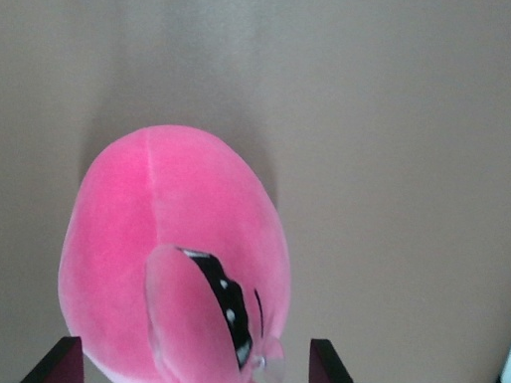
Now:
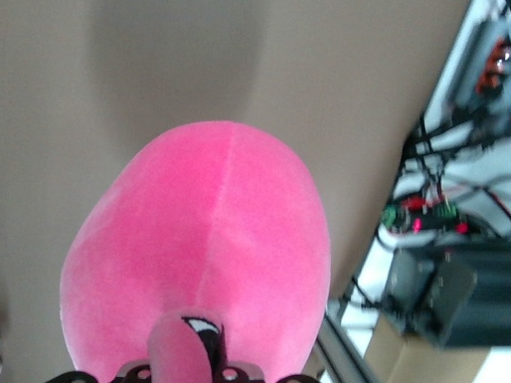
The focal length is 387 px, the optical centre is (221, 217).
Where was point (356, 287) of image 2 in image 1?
out of view
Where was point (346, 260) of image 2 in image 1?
out of view
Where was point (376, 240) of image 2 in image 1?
out of view
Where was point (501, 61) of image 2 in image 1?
out of view
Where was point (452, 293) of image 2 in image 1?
out of view
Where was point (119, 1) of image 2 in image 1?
hidden
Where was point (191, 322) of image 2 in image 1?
moved
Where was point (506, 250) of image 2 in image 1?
out of view
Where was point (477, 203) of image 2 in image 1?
out of view
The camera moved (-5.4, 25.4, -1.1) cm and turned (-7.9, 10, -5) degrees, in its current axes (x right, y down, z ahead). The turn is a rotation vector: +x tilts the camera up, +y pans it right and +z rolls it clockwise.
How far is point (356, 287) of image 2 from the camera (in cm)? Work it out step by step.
In image 1: out of view, so can't triangulate
Depth by eye ≈ 58.2 cm
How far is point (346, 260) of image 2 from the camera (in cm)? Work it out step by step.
In image 1: out of view, so can't triangulate
Depth by eye ≈ 55.0 cm
